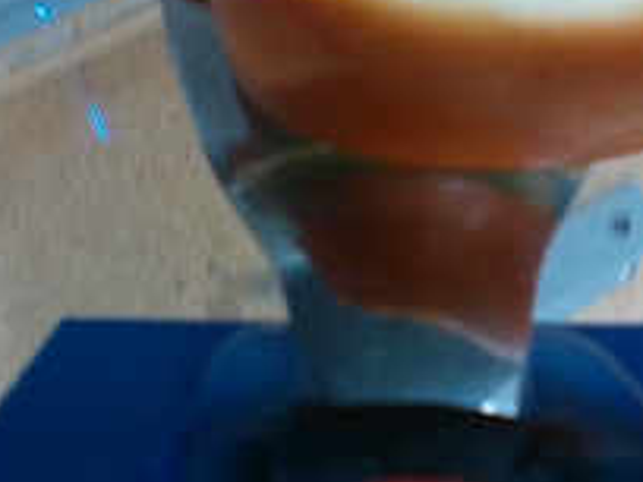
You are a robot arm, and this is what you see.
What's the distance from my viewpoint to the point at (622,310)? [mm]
343 mm
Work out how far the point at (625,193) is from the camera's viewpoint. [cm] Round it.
29 cm
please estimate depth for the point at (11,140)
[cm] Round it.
35 cm
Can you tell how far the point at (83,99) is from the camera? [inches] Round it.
14 in
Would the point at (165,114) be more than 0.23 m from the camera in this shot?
yep
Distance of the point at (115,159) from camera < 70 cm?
yep
